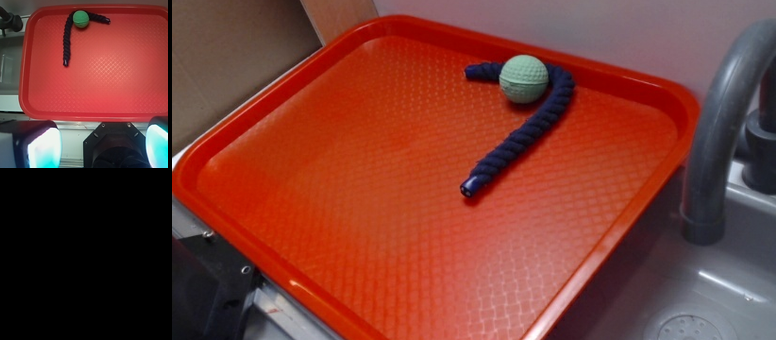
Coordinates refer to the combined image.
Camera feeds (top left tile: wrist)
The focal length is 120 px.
> width of the green ball at pixel (81, 18)? Use a full sentence.
The green ball at pixel (81, 18) measures 4.4 centimetres across.
> Work out how far the red tray at pixel (105, 113) is from the grey faucet at pixel (7, 21). Use a full sentence.
Going straight from the red tray at pixel (105, 113) to the grey faucet at pixel (7, 21) covers 37.1 centimetres.
